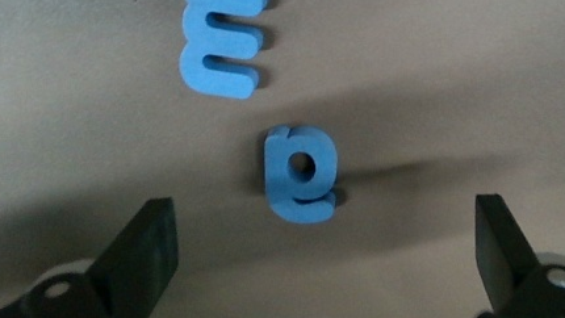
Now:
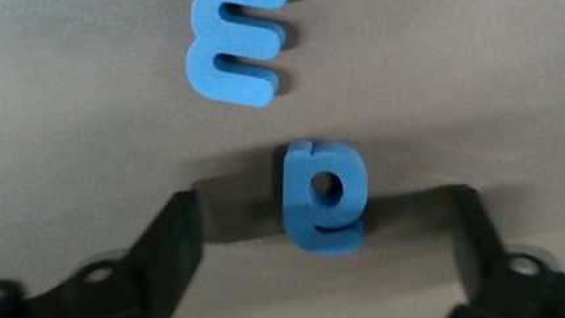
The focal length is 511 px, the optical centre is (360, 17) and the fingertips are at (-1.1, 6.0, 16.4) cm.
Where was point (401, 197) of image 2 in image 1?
[373, 170]
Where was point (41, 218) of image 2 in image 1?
[60, 196]
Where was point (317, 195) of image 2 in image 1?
[294, 172]
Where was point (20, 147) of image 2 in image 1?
[40, 138]
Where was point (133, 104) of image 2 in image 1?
[136, 98]
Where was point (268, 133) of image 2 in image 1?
[252, 119]
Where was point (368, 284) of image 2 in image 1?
[343, 246]
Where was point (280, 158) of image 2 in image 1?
[262, 141]
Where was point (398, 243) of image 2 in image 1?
[369, 209]
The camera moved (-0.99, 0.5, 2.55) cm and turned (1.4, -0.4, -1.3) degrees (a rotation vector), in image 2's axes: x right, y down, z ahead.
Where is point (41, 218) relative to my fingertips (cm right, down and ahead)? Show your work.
Same point in image 1: (60, 196)
Lens distortion: small
With the camera's turn undone = (60, 196) rotated by (-1.4, 0.4, 1.3) degrees = (58, 202)
Disparity in x = 58 - 41 = 17 px
Pixels from centre = 58 - 360 = -302 px
Depth = (focal length * move right - pixels from centre * move ahead) / disparity = (511 * (-0.99) - (-302) * 2.55) / 17 = (-505.89 - (-770.1)) / 17 = 264.21 / 17 = 15.5 cm
Right of the camera: about -9.8 cm
Down from the camera: about 6.2 cm
From the fingertips = (right, down, depth) - fingertips = (-9.8, 6.2, 15.5) - (-1.1, 6.0, 16.4) = (-8.7, 0.2, -0.9) cm
Between the fingers? no
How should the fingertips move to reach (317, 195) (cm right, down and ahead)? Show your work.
Same point in image 1: (294, 172)
Lens distortion: small
With the camera's turn undone = (294, 172) rotated by (-1.4, 0.4, 1.3) degrees = (293, 184)
Disparity in x = 293 - 317 = -24 px
Pixels from centre = 293 - 360 = -67 px
Depth = (focal length * move right - pixels from centre * move ahead) / disparity = (511 * (-0.99) - (-67) * 2.55) / (-24) = (-505.89 - (-170.85)) / (-24) = -335.04 / (-24) = 14.0 cm
Right of the camera = (x - centre x) * depth / focal length = (317 - 360) * 14.0 / 511 = -1.2 cm
Down from the camera = (y - centre y) * depth / focal length = (195 - 17) * 14.0 / 511 = 4.9 cm
From the fingertips = (right, down, depth) - fingertips = (-1.2, 4.9, 14.0) - (-1.1, 6.0, 16.4) = (-0.1, -1.1, -2.4) cm
Between the fingers? maybe
